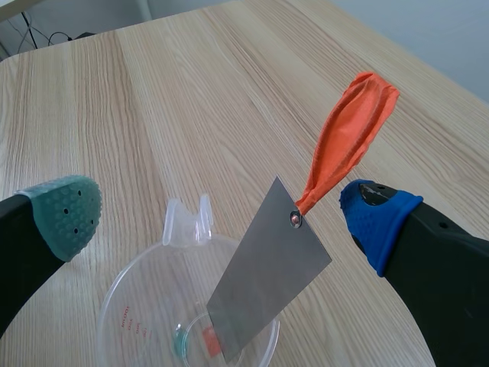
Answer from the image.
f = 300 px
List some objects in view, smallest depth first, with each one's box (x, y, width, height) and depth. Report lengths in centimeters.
green object: [17, 176, 85, 86]; 9.0 cm
red block: [202, 326, 19, 32]; 22.8 cm
green object: [173, 324, 15, 35]; 22.9 cm
clear plastic measuring cup: [97, 195, 182, 172]; 24.2 cm

